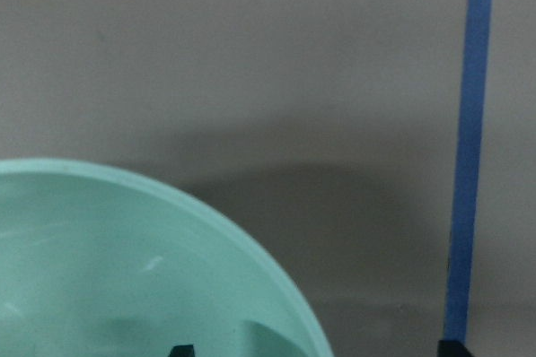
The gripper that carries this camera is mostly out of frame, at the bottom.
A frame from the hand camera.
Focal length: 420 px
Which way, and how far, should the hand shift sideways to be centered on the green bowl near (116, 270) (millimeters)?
Approximately 76 millimetres to the left.
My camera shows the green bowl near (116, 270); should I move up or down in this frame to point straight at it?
Up, as the camera sees it.
